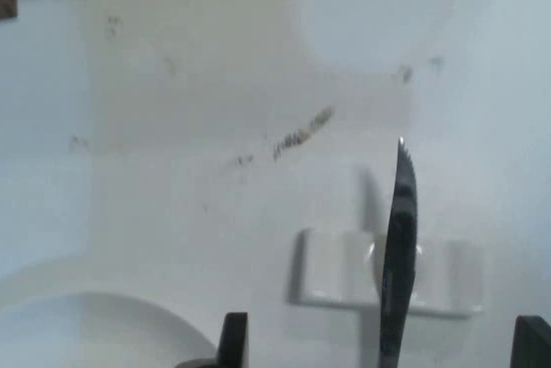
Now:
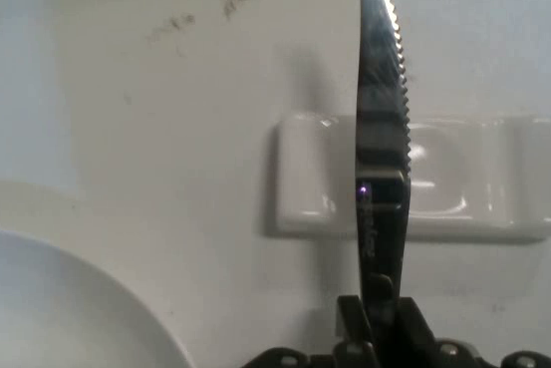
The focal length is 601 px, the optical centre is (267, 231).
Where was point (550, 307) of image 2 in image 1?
[471, 362]
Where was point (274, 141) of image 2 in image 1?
[301, 242]
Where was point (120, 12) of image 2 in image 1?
[205, 151]
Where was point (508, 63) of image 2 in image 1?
[454, 202]
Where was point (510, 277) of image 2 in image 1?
[447, 341]
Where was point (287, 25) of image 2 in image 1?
[314, 167]
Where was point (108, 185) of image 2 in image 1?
[191, 265]
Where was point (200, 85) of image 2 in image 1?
[255, 202]
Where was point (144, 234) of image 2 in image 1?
[213, 298]
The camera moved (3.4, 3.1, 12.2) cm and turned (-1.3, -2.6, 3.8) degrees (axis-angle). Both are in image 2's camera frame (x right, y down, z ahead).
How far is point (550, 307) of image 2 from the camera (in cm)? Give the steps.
In image 1: (471, 362)
Lens distortion: small
Corrected for the turn = (471, 362) rotated by (1.3, 2.6, -3.8) degrees = (509, 335)
Parallax in x = 509 - 550 = -41 px
Pixels from centre = 509 - 267 = 242 px
Depth = (focal length · move right - pixels from centre · move ahead) / parallax = (601 · 3.4 - 242 · 12.2) / (-41) = (2043.4 - 2952.4) / (-41) = -909 / (-41) = 22.2 cm
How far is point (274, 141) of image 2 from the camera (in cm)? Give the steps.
In image 1: (301, 242)
Lens distortion: small
Corrected for the turn = (301, 242) rotated by (1.3, 2.6, -3.8) degrees = (329, 225)
Parallax in y = 225 - 141 = 84 px
Pixels from centre = 225 - 231 = -6 px
Depth = (focal length · move down - pixels from centre · move ahead) / parallax = (601 · 3.1 - (-6) · 12.2) / 84 = (1863.1 - (-73.2)) / 84 = 1936.3 / 84 = 23.1 cm
